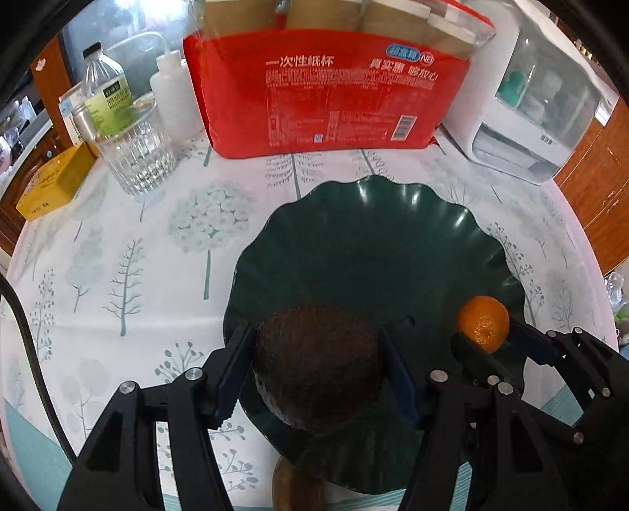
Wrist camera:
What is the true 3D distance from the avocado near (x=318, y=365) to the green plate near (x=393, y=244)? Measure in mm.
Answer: About 136 millimeters.
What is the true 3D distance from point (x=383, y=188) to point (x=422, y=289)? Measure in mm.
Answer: About 93 millimeters.
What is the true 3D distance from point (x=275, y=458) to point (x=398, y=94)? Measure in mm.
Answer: About 323 millimeters.
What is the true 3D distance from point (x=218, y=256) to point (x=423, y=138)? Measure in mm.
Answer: About 275 millimeters.
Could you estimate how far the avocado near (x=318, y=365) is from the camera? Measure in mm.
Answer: About 84 millimeters.
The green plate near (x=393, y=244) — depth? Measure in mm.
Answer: About 190 millimeters.
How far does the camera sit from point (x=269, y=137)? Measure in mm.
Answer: About 218 millimeters.
